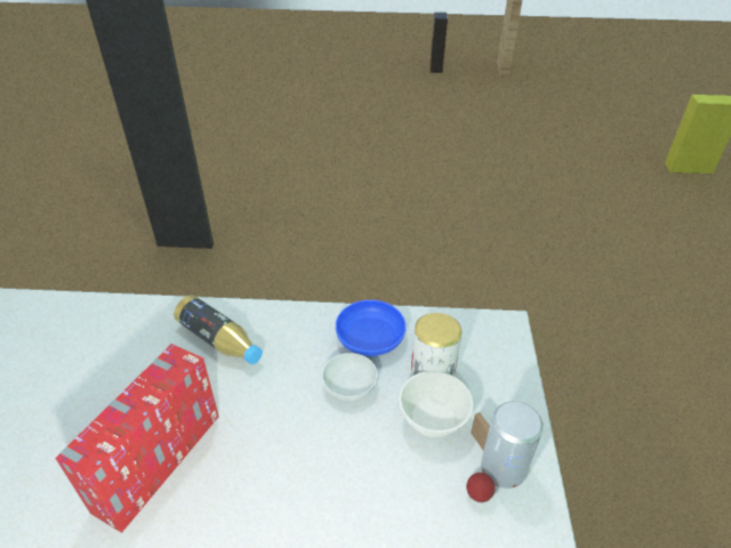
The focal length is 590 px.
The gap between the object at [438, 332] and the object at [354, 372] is 6 cm.
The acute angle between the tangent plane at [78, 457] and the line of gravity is 90°.
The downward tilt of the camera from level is 42°.
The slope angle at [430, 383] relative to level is 66°.
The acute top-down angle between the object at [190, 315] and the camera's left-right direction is 38°.
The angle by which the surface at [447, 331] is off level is 0°.
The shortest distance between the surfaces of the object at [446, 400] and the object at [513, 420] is 4 cm.
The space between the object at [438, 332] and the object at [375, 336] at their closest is 3 cm.
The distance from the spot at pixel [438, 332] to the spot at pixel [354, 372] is 17 cm.
